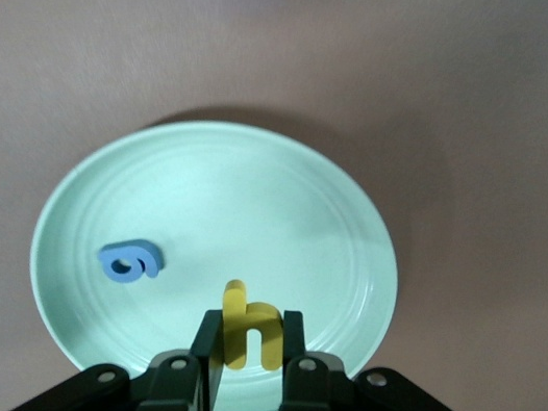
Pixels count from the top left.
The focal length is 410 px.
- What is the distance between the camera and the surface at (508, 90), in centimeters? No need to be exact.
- 20 centimeters
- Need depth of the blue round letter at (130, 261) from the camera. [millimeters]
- 233 millimeters
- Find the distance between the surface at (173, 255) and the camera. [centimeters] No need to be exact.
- 24 centimeters
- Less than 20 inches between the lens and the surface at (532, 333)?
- yes
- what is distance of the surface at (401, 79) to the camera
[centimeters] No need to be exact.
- 20 centimeters
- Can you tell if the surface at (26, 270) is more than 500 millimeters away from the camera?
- no
